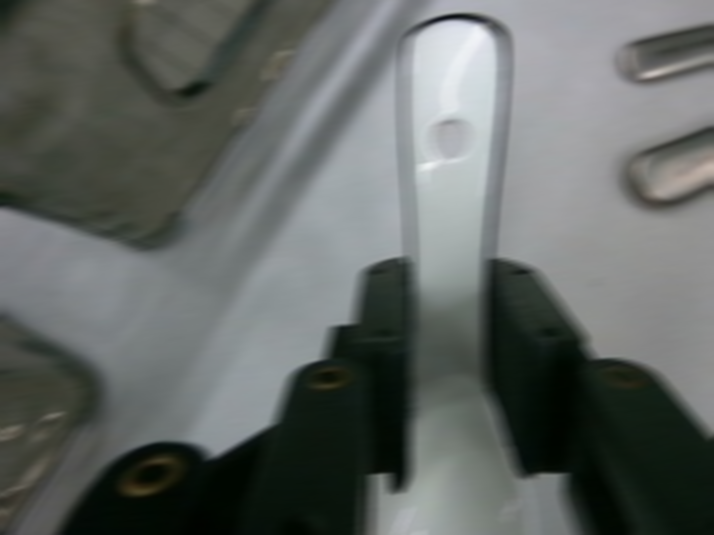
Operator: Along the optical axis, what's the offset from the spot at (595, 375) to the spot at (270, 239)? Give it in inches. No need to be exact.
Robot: 3 in
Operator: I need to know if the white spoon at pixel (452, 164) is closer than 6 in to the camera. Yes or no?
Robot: yes
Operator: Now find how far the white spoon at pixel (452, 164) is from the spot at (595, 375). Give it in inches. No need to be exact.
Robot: 2 in
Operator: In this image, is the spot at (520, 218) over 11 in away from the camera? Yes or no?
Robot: no
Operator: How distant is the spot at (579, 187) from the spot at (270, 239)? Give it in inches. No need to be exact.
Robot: 3 in
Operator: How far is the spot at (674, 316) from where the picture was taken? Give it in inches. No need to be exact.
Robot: 5 in
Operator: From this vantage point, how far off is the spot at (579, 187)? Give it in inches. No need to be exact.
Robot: 5 in
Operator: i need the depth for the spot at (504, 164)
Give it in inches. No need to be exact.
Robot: 5 in
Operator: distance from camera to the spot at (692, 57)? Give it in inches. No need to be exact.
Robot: 5 in
